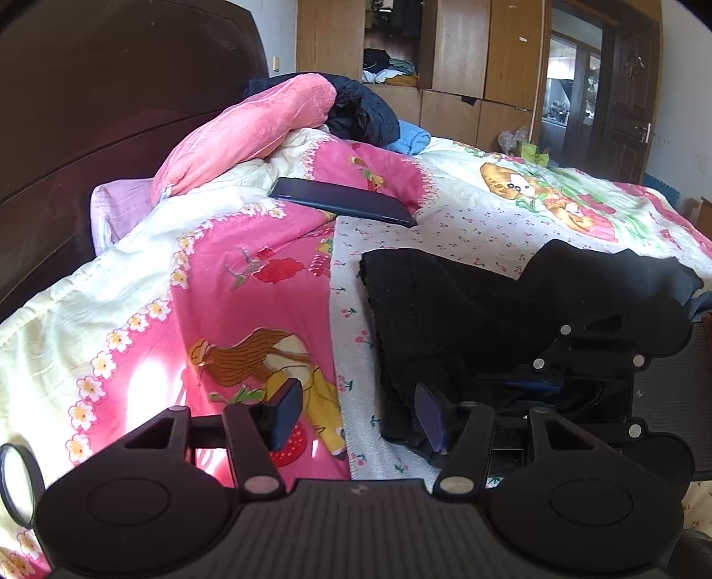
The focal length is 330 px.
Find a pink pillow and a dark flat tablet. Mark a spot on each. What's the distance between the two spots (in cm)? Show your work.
Pink pillow: pixel (249, 134), depth ~ 45.5 cm
Dark flat tablet: pixel (343, 207), depth ~ 51.1 cm
Gap across the image ~ 18.8 cm
Depth gap = 51.1 - 45.5 = 5.6 cm
Straight-line distance = sqrt(gap across the image**2 + depth gap**2) = sqrt(18.8**2 + 5.6**2) = 19.6 cm
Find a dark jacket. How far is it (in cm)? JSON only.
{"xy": [361, 114], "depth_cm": 72.2}
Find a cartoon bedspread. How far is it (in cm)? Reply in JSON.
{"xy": [232, 321], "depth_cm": 25.9}
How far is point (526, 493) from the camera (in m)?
0.053
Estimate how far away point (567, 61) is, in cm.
284.3
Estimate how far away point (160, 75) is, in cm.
48.1
